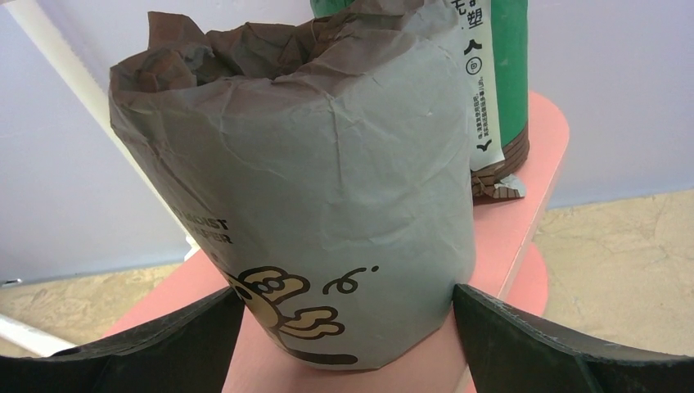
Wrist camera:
If someone named the wrong side of the grey roll seen at (311, 188) for the green-wrapped roll seen at (500, 74) from the camera's view, which side would a correction say: left or right?
Right
Assuming identical actual sizes, which would cover more pixels: the grey roll seen at (311, 188) or the green-wrapped roll seen at (500, 74)?
The grey roll
If every pixel's y is replaced by the image height minus y, which side of the grey roll seen at (311, 188) does the green-wrapped roll seen at (500, 74) land on, left or right?
Right
Is the right half of the image free of the part of the pink board seen at (533, 164)?
No
Between saying the pink board seen at (533, 164) is on the photo's right and saying it is on the photo's left, which is accurate, the first or the second?
The first
